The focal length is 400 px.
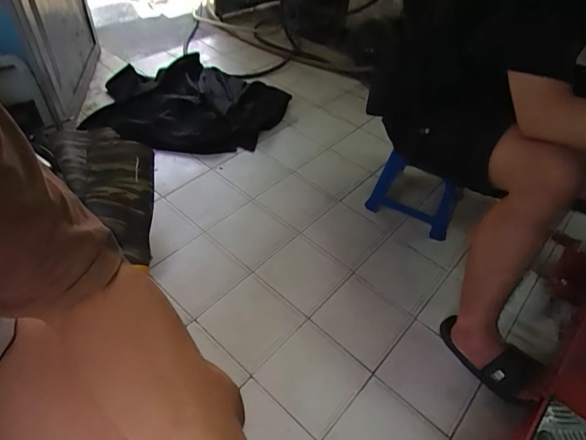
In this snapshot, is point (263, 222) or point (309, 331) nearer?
point (309, 331)

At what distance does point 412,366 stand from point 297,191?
2.130 feet

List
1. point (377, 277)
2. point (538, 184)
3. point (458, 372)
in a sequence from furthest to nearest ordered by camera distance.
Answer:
point (377, 277) → point (458, 372) → point (538, 184)

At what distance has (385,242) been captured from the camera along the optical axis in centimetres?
118.9

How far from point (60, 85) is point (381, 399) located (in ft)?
4.613

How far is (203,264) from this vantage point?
3.576 ft

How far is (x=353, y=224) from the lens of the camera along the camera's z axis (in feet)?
4.119

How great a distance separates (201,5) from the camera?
2307 millimetres

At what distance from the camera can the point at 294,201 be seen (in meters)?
1.308

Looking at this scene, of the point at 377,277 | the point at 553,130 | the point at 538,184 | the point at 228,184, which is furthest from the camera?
the point at 228,184

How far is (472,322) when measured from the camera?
94.1 centimetres

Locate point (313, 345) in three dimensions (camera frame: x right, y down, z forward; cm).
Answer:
(5.2, 31.0, 97.6)

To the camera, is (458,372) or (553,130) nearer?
(553,130)

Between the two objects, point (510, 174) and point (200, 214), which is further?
point (200, 214)

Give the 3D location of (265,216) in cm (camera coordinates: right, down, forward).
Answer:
(-8.5, -0.9, 121.3)

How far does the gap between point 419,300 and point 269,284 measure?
411 mm

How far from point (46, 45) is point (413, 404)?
149.6cm

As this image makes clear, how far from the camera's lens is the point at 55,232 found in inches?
10.53

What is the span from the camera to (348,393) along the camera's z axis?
36.34 inches

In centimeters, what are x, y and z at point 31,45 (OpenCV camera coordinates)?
(-76.1, -50.8, 115.4)

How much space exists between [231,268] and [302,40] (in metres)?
1.420

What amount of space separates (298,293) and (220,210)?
37.5 centimetres

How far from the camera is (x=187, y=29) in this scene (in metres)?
2.166
